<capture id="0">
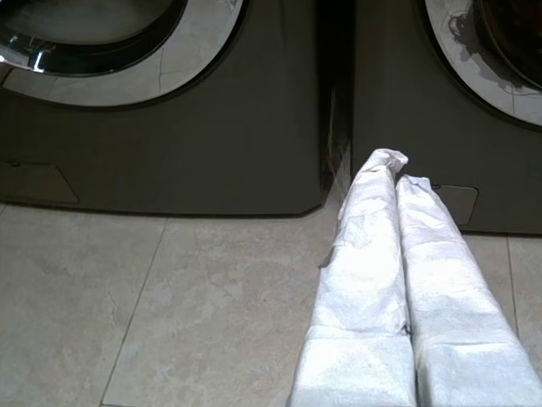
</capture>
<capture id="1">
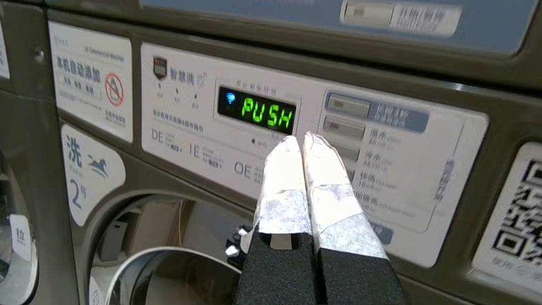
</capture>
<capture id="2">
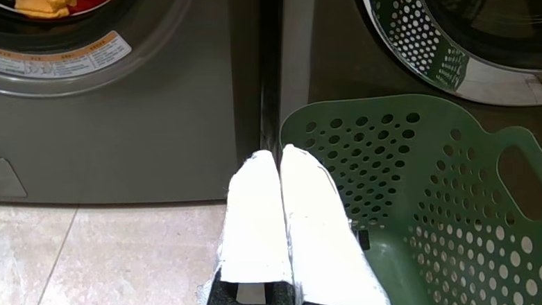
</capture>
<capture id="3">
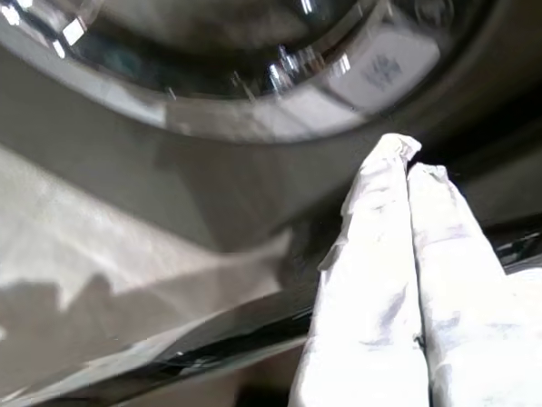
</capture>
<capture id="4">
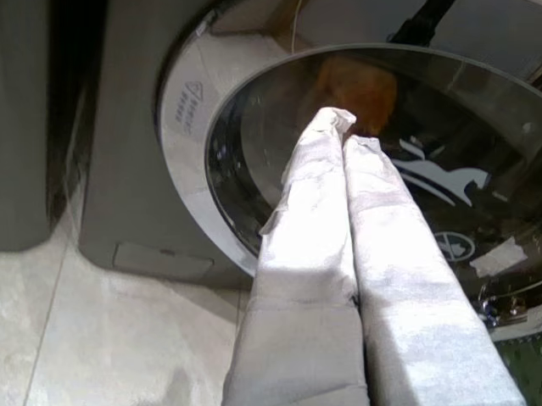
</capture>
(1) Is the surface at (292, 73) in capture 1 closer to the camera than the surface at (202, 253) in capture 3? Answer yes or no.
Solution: yes
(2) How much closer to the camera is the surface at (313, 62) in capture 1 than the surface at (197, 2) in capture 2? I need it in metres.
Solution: 0.407 m
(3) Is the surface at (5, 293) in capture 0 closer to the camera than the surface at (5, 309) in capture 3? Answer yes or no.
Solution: no
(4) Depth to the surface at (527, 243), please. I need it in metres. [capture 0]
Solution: about 0.996 m
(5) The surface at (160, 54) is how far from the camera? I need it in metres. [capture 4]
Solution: about 0.574 m
